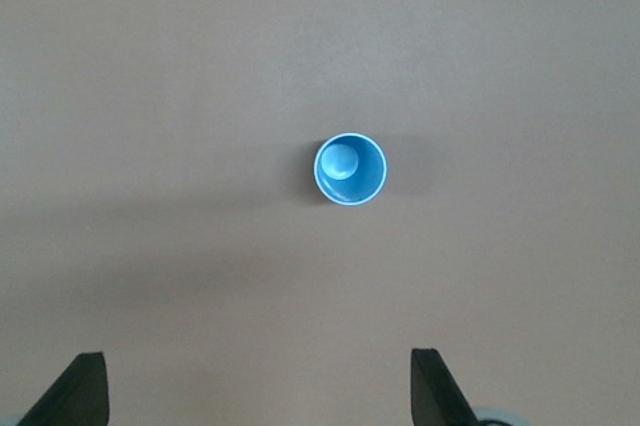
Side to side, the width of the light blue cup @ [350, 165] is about 3.6 in.
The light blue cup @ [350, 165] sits 25.9 in from the camera.
